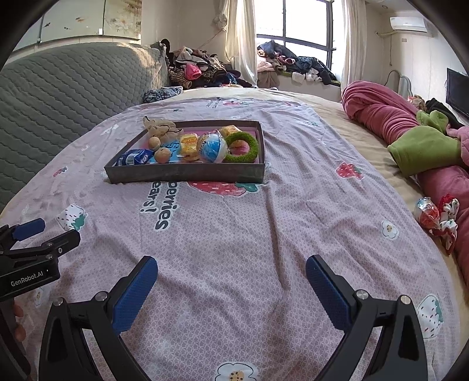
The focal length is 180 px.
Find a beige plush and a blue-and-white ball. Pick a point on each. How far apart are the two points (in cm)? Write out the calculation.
Beige plush: pixel (158, 127), depth ≈ 36.8 cm
Blue-and-white ball: pixel (212, 146), depth ≈ 25.9 cm
Gap in the image plane ≈ 17.1 cm
Depth gap = 36.8 − 25.9 = 10.9 cm
Distance = √(gap in the image plane² + depth gap²) = √(17.1² + 10.9²) = 20.3 cm
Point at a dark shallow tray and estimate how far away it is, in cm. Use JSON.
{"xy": [188, 176], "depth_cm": 28.1}
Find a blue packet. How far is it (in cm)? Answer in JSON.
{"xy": [135, 157], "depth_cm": 30.4}
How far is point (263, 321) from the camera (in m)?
0.121
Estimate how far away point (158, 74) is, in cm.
117.5
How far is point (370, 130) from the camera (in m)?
0.596
